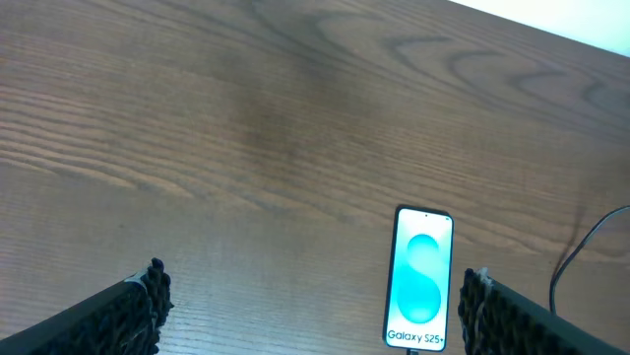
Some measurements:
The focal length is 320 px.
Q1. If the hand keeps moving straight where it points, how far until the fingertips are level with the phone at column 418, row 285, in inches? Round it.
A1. roughly 8 inches

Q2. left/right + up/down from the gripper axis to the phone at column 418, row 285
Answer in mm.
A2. right: 119 millimeters, down: 207 millimeters

